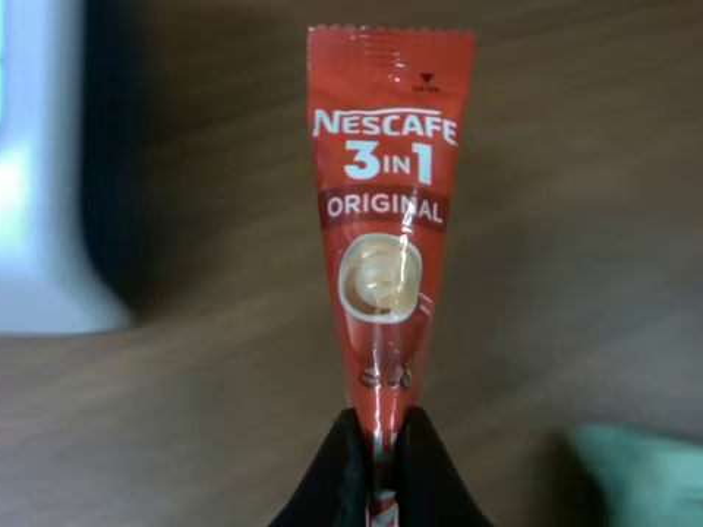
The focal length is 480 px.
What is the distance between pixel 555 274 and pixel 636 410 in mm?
55

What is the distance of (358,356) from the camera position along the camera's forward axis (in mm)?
90

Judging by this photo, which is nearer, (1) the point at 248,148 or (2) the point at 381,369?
(2) the point at 381,369

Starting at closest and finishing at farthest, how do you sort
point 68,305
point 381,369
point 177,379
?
point 381,369 → point 68,305 → point 177,379

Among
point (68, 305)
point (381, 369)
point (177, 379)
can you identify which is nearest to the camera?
point (381, 369)

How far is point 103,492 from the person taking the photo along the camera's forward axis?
0.488 ft

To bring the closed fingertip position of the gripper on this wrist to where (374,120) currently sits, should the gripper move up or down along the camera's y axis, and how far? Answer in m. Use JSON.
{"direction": "up", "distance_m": 0.063}

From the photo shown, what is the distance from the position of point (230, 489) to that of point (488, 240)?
0.121 meters

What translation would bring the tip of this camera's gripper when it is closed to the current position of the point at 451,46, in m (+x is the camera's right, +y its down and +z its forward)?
(0.014, -0.078, 0.001)

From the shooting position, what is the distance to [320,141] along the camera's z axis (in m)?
0.099

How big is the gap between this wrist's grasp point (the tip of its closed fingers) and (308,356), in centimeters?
7.0

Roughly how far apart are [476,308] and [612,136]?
0.098m

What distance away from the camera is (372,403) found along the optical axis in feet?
0.285

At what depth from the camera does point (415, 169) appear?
0.094m

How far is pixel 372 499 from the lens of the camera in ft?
0.272

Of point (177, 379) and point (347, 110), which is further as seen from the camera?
point (177, 379)

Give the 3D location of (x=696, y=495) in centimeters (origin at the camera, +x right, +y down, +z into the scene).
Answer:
(11.4, 7.7, 14.7)

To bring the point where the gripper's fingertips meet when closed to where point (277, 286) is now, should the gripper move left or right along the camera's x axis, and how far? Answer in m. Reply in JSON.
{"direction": "left", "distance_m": 0.032}

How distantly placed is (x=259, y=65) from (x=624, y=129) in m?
0.154

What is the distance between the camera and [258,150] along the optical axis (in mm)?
184

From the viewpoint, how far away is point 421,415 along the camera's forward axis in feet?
0.285

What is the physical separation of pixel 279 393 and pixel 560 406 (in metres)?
0.096

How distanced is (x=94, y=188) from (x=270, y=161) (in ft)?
0.206

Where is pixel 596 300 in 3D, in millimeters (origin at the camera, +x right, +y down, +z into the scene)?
(91, 14, 170)

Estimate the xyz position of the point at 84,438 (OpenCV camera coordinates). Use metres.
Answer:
(-0.082, 0.054, 0.153)

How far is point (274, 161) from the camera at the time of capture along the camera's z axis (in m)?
0.182

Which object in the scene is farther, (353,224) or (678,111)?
(678,111)
